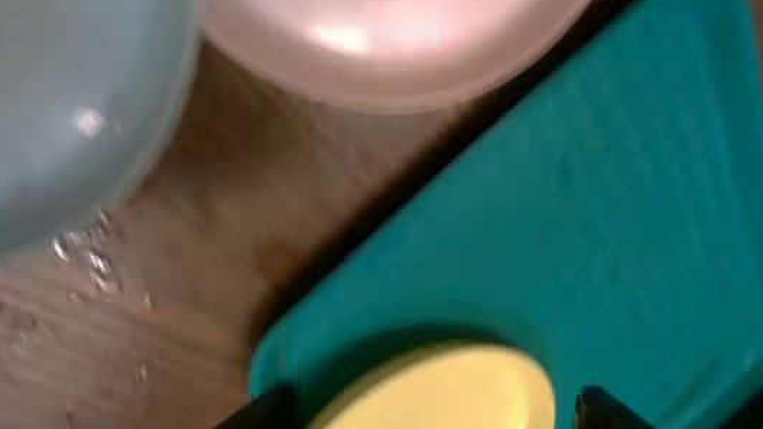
With the gripper as reference, the blue plate at x=61, y=116 sits to the left.
The distance separating the yellow plate at x=422, y=419 from the fingertips is 19cm.
Seen from the hand camera, aiming at the blue plate at x=61, y=116 calls for a shift up.
